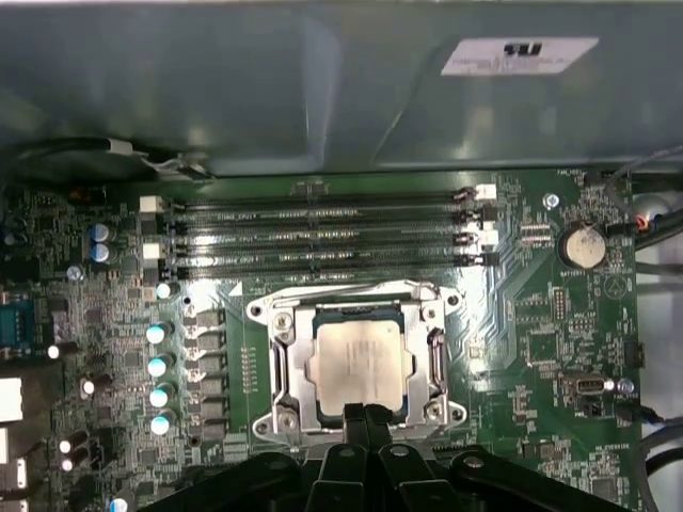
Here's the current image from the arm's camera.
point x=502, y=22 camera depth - 8.1 centimeters.
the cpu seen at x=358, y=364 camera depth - 19.4 centimeters.
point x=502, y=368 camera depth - 20.7 centimeters.
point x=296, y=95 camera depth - 11.5 centimeters.
